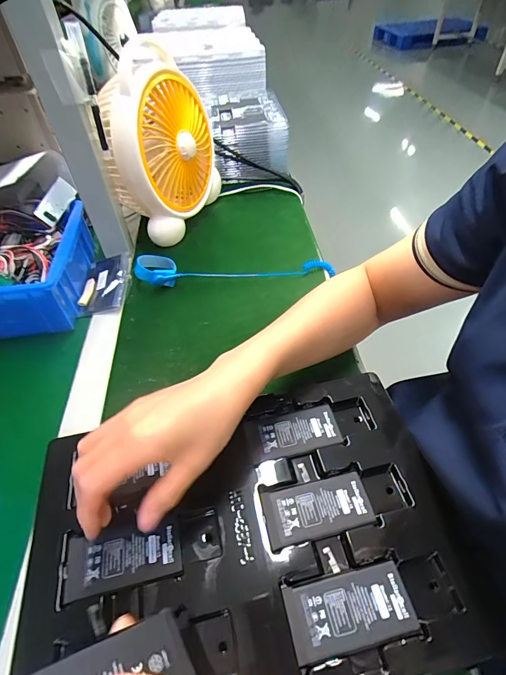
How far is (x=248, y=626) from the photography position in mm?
254

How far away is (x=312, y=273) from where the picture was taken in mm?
547

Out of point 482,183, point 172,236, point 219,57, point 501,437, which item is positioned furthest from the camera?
point 219,57

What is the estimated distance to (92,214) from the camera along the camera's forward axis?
2.112 ft

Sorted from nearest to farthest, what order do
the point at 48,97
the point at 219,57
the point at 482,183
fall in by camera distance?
1. the point at 482,183
2. the point at 48,97
3. the point at 219,57

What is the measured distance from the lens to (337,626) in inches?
9.90

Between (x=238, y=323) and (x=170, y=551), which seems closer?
(x=170, y=551)

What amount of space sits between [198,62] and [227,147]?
29.4cm

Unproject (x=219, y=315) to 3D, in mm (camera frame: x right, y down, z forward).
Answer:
(-46, -31, 502)

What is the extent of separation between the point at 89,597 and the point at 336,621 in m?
0.179

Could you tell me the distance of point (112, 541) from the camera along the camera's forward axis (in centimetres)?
29.3

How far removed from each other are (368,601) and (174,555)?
146mm

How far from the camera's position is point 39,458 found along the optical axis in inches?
20.37

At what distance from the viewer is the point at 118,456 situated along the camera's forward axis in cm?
24.4

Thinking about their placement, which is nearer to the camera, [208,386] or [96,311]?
[208,386]

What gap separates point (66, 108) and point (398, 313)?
1.515ft

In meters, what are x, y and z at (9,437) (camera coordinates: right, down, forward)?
(-0.334, 0.137, 0.503)

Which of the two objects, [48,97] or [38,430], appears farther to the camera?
[38,430]

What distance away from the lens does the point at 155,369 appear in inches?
17.34

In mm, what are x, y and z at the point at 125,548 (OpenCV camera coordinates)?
(-101, 166, 290)

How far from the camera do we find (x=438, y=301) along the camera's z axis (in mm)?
384

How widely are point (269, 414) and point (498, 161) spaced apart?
0.906 feet

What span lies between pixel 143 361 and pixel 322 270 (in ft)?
0.949
